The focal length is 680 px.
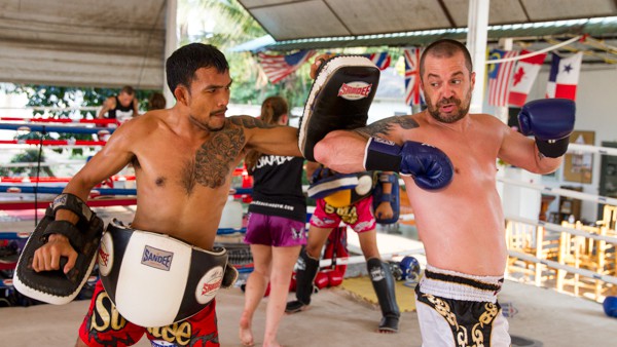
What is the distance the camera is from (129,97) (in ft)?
24.6

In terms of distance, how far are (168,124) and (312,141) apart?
0.53m

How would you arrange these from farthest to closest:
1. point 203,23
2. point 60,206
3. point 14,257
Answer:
point 203,23 → point 14,257 → point 60,206

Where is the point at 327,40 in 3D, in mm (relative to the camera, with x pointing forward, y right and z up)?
(8539, 240, 1679)

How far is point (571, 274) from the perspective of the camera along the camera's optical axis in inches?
372

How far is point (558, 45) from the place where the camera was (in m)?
6.39

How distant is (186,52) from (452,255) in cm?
116

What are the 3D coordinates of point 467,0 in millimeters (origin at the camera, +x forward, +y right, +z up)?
(6102, 1431, 1561)

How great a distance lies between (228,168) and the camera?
2.49m

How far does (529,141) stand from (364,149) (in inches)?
30.2

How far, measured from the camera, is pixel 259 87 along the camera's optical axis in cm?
1989

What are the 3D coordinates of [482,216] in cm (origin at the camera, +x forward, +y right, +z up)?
(232, 60, -15)

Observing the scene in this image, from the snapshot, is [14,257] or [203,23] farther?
[203,23]

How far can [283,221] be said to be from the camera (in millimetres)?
3773

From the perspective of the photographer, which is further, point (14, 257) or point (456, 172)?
point (14, 257)

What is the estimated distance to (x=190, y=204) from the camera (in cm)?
240

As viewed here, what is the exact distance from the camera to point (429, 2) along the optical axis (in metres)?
6.42

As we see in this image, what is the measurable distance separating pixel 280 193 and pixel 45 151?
986 cm

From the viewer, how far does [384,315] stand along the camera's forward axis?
4.25 meters

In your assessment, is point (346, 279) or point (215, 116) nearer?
point (215, 116)

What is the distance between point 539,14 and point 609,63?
6.31 m

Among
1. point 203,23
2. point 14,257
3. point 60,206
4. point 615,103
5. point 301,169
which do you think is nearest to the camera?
point 60,206

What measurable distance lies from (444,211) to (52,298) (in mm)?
1285
